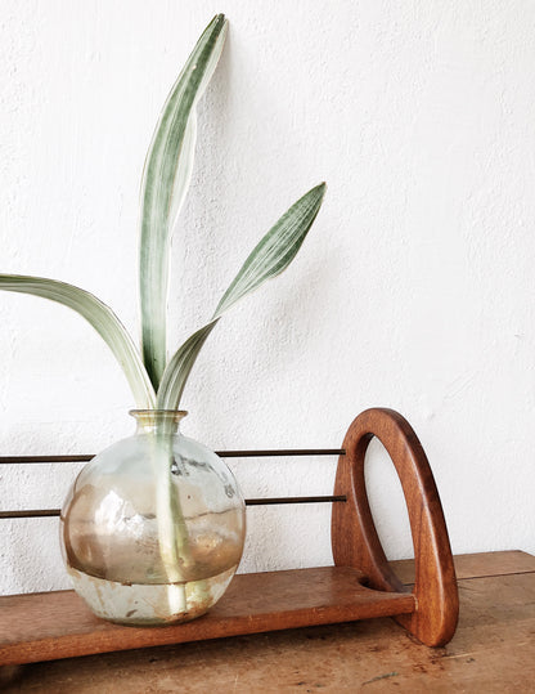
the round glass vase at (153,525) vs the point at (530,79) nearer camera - The round glass vase at (153,525).
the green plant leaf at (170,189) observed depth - 613 mm.
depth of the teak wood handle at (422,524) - 583 mm.
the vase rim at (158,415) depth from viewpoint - 556 mm.
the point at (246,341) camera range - 700 mm.
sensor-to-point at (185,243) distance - 684 mm.
